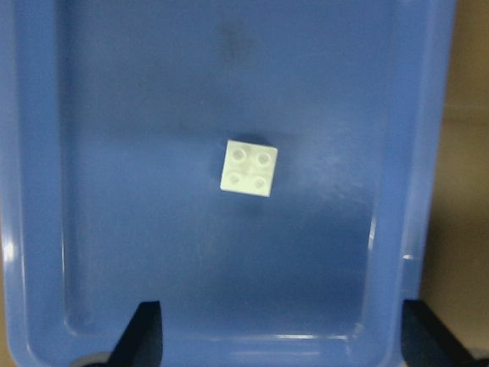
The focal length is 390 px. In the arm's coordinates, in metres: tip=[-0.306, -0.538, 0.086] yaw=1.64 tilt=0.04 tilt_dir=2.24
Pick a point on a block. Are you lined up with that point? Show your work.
Block: at (249, 162)
Spot straight below the gripper: (267, 235)
Offset right in the picture ≈ -0.011 m
Offset up in the picture ≈ 0.052 m
Picture right, in the arm's axes = (cos(yaw), sin(yaw)) = (cos(1.64), sin(1.64)) = (-0.069, 0.998)
Picture up, in the arm's axes = (-sin(yaw), cos(yaw)) = (-0.998, -0.069)
Move = offset right * picture right + offset up * picture up = -0.011 * (-0.069, 0.998) + 0.052 * (-0.998, -0.069) = (-0.051, -0.015) m
Target = tip + move = (-0.306, -0.538) + (-0.051, -0.015) = (-0.357, -0.553) m
Length of the move = sqrt((-0.051)^2 + (-0.015)^2) = 0.053 m
Lined up (within 0.02 m)? 0.053 >= 0.02, so no
